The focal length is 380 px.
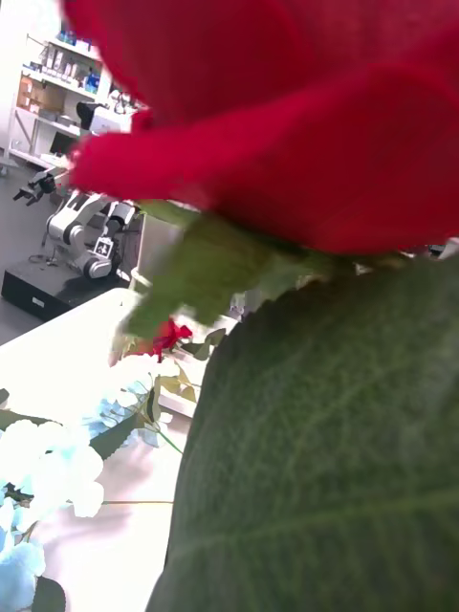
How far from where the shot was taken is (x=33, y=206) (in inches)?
164.85

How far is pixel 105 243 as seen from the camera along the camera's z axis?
2044 millimetres

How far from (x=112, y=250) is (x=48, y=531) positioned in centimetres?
184.9

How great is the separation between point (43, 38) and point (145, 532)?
243.77 inches

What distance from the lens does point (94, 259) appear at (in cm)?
233.3

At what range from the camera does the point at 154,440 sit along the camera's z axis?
22.78 inches

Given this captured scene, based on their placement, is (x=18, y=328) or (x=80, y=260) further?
(x=80, y=260)

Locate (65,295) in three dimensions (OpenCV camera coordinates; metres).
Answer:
(-0.937, -0.060, 2.167)

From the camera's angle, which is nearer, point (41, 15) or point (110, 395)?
point (110, 395)

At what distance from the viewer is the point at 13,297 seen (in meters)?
2.186

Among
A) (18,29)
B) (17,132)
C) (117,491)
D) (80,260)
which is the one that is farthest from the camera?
(17,132)

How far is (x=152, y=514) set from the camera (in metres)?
0.462

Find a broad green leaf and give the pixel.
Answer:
(326, 459)

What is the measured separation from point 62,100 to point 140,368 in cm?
652.7

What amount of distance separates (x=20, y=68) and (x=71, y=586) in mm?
6182

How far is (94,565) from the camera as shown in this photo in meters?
0.385

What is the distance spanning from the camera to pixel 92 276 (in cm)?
234.3

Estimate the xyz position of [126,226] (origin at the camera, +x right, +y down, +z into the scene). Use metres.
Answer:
(-0.562, -0.449, 2.095)
